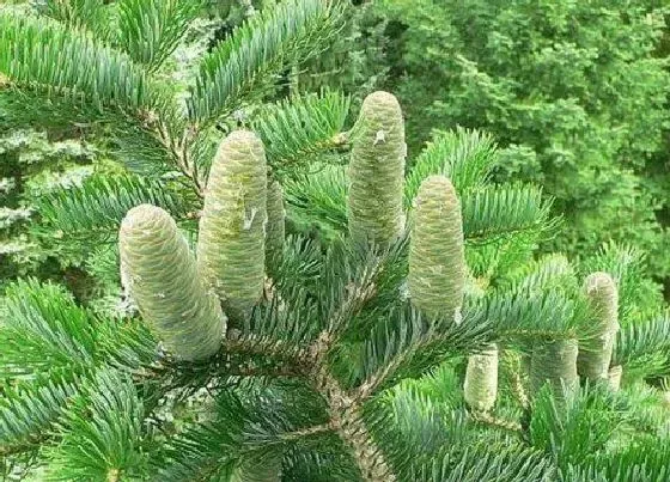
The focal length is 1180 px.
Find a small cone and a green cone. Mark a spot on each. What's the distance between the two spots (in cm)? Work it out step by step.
Small cone: at (169, 284), depth ≈ 76.5 cm
Green cone: at (236, 224), depth ≈ 81.0 cm
Difference across the image ≈ 5.6 cm
Depth difference = 81.0 - 76.5 = 4.5 cm
Distance = sqrt(difference across the image^2 + depth difference^2) = sqrt(5.6^2 + 4.5^2) = 7.2 cm
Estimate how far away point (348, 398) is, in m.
0.903
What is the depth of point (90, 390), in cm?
78.2
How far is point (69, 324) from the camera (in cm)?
84.4
